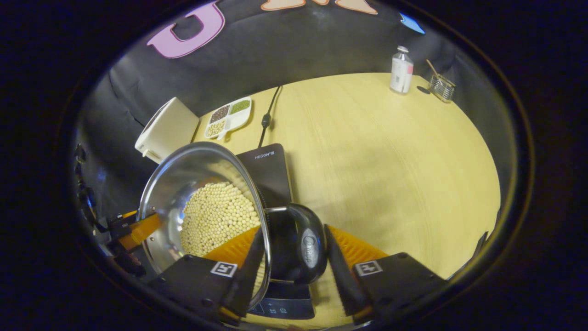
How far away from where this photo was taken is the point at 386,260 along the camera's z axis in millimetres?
62

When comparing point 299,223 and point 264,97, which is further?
point 264,97

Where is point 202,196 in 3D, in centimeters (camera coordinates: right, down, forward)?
(-15.3, 5.1, 20.7)

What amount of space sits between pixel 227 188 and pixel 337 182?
0.178 metres

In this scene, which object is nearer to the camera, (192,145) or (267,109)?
(192,145)

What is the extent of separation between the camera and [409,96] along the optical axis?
292 millimetres

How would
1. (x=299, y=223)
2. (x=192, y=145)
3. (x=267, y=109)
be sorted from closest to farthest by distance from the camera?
1. (x=299, y=223)
2. (x=192, y=145)
3. (x=267, y=109)

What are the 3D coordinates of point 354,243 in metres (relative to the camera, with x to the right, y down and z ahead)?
(0.050, 0.071, 0.101)

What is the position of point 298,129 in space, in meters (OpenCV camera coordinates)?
(0.008, -0.098, 0.315)

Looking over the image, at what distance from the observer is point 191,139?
39.3cm

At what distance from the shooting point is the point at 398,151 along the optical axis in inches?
9.27

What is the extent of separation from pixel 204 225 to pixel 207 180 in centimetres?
8.4

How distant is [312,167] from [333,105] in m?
0.197

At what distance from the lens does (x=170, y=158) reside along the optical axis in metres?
0.176

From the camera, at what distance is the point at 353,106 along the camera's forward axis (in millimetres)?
313

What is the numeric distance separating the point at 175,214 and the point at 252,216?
183mm

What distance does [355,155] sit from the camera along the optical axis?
0.840ft

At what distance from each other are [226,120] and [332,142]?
29.3cm

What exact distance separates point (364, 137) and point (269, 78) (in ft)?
1.179

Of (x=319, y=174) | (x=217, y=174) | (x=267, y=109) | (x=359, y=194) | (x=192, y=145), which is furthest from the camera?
(x=267, y=109)

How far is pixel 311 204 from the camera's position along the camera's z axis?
23.6cm

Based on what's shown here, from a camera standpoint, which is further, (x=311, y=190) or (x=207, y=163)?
(x=311, y=190)

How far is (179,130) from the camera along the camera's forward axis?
0.316 meters
